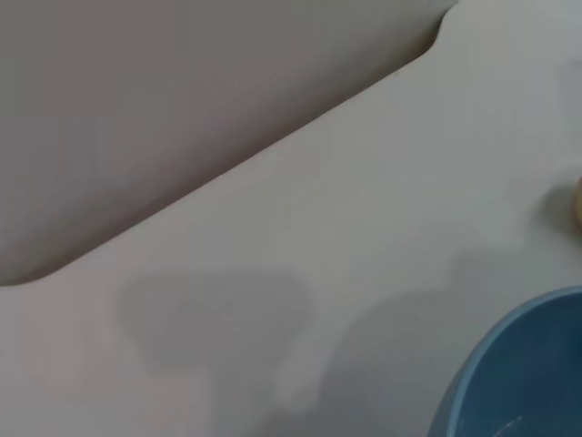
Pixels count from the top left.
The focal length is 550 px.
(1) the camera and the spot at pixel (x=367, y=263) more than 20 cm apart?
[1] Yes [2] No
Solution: [1]
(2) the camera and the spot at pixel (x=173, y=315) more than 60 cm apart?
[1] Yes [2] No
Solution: [2]
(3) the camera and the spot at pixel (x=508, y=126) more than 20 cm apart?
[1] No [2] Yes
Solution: [2]
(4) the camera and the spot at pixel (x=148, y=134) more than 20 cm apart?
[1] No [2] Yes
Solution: [2]
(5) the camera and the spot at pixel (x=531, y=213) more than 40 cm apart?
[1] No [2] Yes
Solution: [1]
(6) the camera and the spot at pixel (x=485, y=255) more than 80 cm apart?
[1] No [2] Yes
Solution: [1]
